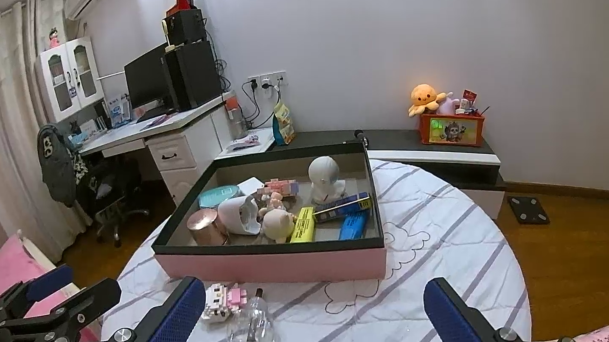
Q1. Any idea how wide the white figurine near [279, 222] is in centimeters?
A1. 4.0 cm.

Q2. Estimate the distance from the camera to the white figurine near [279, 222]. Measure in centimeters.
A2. 31.7 cm.

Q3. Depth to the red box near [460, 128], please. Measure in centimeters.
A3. 109.1 cm.

